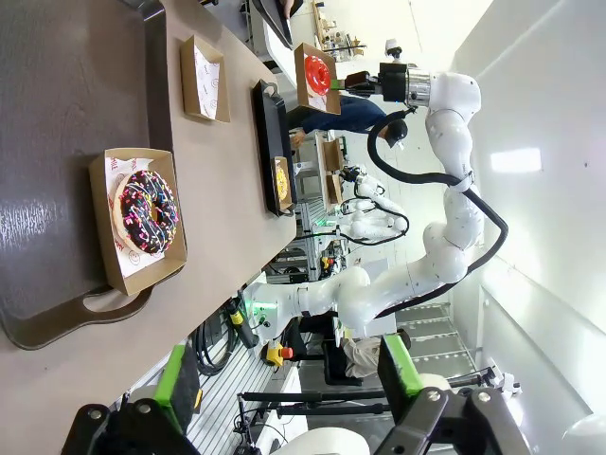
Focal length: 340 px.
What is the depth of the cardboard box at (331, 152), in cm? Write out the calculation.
Actual size ≈ 25.2 cm
Endpoints: (329, 141), (336, 171)
Size in the image = √((336 - 329)² + (171 - 141)²) = 31 px
Depth = focal length · actual size / size in the image = 340 · 25.2 / 31 = 276.4 cm
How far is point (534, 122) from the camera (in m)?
2.23
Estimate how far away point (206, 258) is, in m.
0.56
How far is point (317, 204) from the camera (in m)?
2.83
